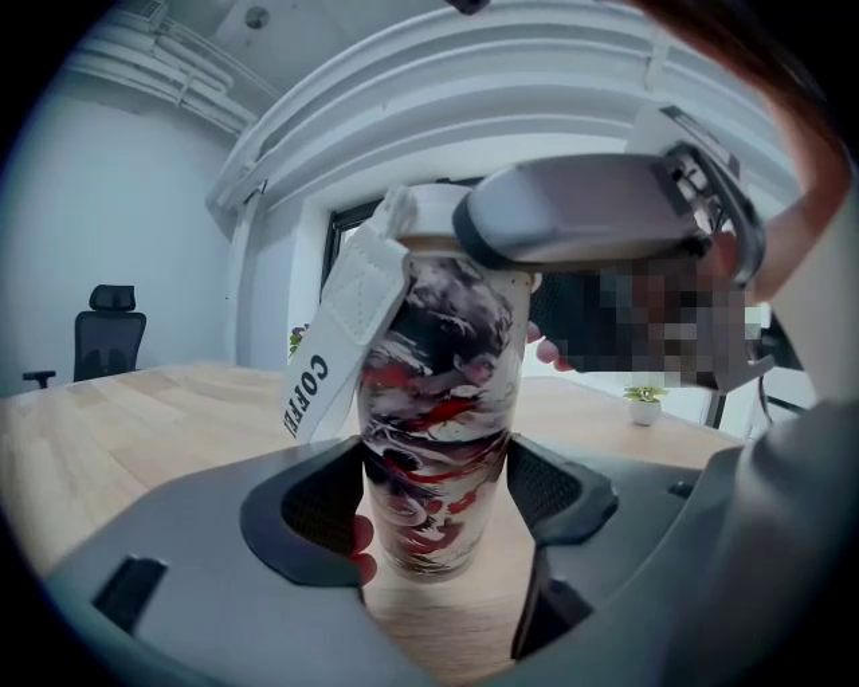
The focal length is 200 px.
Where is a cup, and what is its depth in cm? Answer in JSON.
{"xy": [439, 380], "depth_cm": 5.9}
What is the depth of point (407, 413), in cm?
6.2
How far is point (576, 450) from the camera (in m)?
0.213
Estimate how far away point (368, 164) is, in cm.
91.4
